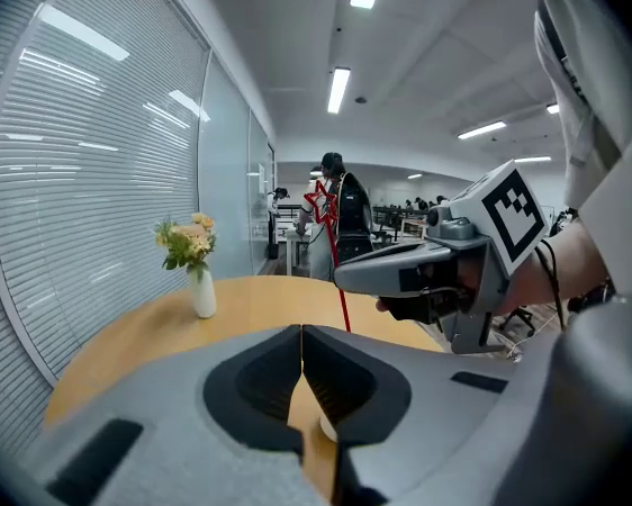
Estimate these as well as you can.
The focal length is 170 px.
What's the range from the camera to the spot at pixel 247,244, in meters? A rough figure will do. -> 2.0
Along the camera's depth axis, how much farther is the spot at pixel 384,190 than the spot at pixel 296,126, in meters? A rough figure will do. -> 1.2
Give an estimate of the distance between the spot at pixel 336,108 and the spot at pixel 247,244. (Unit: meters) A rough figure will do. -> 2.7
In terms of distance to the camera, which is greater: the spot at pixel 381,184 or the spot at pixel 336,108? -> spot at pixel 381,184
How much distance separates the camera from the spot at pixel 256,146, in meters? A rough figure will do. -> 2.1
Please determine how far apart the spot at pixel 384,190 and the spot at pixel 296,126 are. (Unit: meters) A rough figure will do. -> 2.8
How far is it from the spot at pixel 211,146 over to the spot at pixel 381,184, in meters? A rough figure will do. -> 4.2
